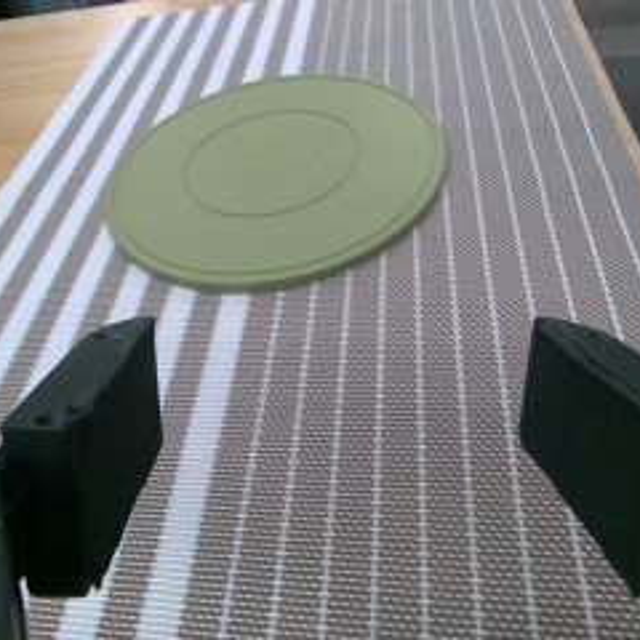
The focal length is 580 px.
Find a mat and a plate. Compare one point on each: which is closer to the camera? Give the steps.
Mat: pixel (358, 428), depth ≈ 18.0 cm
Plate: pixel (273, 182), depth ≈ 26.2 cm
Compare the depths: 18.0 < 26.2
Answer: mat
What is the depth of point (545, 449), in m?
0.092
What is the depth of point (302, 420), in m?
0.185
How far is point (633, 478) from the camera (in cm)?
7.2
